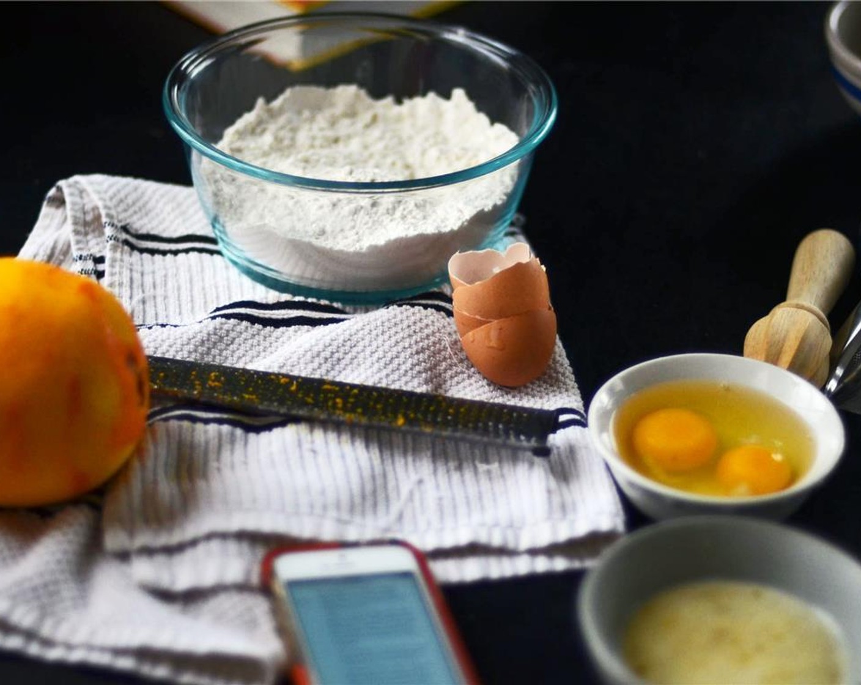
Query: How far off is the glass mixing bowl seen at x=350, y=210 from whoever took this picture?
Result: 888 mm
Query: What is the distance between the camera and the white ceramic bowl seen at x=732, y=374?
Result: 808 mm
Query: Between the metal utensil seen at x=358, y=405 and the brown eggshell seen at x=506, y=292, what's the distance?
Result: 89 mm
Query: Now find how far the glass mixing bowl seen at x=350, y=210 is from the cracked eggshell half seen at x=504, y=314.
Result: 108 mm
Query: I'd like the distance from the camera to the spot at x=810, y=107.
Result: 1132 mm
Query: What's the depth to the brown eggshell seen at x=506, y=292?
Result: 828 mm
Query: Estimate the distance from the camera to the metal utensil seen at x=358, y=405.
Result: 805 mm
